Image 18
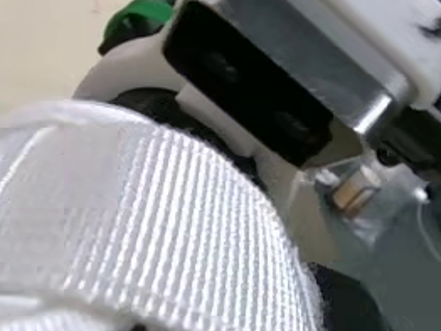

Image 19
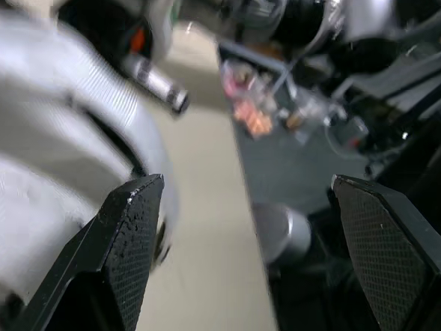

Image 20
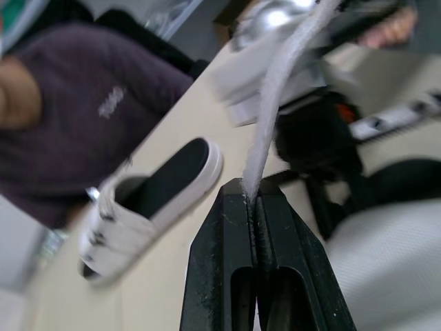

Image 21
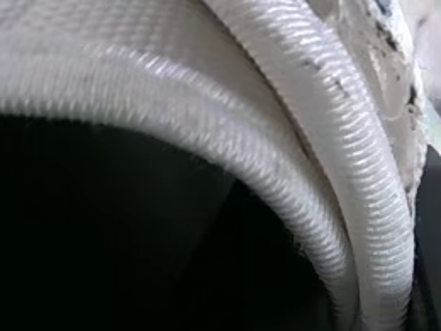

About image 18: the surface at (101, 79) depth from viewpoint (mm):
163
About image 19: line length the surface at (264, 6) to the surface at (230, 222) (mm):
180
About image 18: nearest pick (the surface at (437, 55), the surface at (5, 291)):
surface at (5, 291)
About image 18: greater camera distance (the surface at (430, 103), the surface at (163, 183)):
surface at (430, 103)
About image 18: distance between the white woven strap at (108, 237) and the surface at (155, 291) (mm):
7
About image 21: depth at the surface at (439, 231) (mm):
67
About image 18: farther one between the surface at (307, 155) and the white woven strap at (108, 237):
surface at (307, 155)
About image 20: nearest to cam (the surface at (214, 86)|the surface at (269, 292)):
surface at (269, 292)
